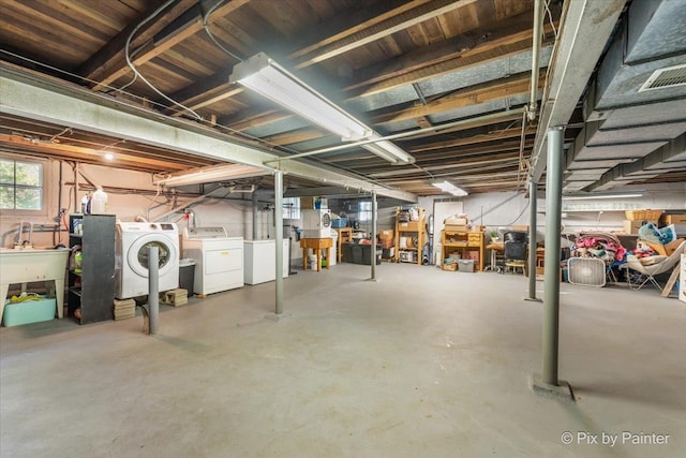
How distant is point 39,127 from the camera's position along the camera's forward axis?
299cm

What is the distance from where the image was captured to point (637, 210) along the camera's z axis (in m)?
6.16

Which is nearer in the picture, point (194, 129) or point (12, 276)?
point (194, 129)

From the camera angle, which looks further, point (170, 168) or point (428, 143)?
point (170, 168)

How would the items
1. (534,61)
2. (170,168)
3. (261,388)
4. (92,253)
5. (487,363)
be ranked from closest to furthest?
(534,61), (261,388), (487,363), (92,253), (170,168)

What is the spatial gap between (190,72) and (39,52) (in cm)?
88

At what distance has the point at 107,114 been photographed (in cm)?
217

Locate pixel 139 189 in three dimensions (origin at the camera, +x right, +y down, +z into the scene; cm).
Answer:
(-392, -77, 527)

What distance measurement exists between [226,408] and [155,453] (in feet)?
1.41

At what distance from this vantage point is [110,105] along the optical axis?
2.17m

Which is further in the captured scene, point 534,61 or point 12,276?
point 12,276

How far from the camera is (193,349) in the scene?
107 inches

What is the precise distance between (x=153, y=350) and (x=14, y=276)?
2.40 meters

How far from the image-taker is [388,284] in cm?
567

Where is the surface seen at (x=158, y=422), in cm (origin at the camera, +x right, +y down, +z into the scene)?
(-115, 120, 170)

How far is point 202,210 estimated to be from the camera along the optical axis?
20.7 ft

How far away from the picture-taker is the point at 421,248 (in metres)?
8.56

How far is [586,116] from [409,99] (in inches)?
48.2

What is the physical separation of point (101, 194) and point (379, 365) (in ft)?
14.5

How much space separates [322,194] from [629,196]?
24.2 feet

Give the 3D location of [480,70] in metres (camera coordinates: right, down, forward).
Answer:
(0.93, -1.07, 1.85)

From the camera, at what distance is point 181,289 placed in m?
4.45

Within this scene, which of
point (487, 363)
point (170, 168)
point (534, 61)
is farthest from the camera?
point (170, 168)
